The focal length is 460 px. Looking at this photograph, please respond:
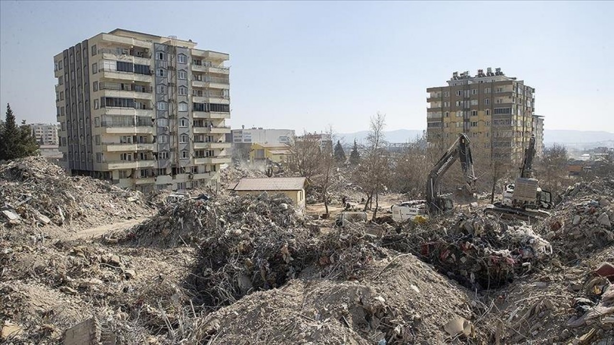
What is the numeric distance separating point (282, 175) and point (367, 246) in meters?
31.7

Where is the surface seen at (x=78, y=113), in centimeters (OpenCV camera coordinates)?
(-1778, -457, 3566)

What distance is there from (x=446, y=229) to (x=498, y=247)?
123 cm

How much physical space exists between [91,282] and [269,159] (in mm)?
58273

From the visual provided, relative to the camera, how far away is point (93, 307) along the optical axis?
9.47m

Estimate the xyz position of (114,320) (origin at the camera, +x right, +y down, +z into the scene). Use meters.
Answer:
(-3.39, 2.61, 8.07)

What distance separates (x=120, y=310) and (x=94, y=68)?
28.0 m

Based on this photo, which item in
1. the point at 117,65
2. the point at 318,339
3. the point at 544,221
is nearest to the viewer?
the point at 318,339

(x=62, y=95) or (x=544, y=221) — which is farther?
(x=62, y=95)

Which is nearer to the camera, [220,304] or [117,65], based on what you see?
[220,304]

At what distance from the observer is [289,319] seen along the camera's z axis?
7.17 meters

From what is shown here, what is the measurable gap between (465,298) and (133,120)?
30318mm

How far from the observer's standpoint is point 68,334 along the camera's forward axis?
750 centimetres

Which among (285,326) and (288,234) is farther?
(288,234)

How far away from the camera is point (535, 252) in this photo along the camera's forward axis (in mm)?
9633

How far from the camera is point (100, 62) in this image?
31.7m

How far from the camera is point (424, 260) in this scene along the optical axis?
9906 millimetres

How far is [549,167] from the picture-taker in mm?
32719

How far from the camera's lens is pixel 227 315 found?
7832 millimetres

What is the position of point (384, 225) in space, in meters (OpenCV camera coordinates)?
(2.28, 1.58, 13.50)

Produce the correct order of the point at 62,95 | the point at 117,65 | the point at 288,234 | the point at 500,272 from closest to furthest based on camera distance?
the point at 500,272, the point at 288,234, the point at 117,65, the point at 62,95

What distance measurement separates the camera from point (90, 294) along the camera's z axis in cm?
1017

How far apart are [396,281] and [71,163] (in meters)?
36.6
